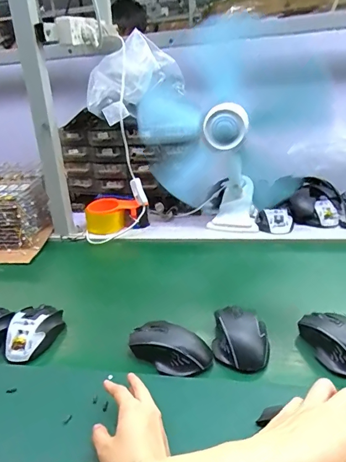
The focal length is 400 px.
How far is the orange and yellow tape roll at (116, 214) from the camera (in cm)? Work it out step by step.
Endpoints: (84, 211), (141, 206)
Real size ≈ 13.4 cm
Size in pixels = √((141 − 84)² + (211 − 206)²) = 57 px
Depth = focal length × real size ÷ size in pixels = 400 × 13.4 ÷ 57 = 94.0 cm
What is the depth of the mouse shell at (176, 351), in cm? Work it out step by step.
Endpoints: (137, 327), (204, 371)
Real size ≈ 11.0 cm
Size in pixels = √((204 − 137)² + (371 − 327)²) = 80 px
Depth = focal length × real size ÷ size in pixels = 400 × 11.0 ÷ 80 = 55.0 cm
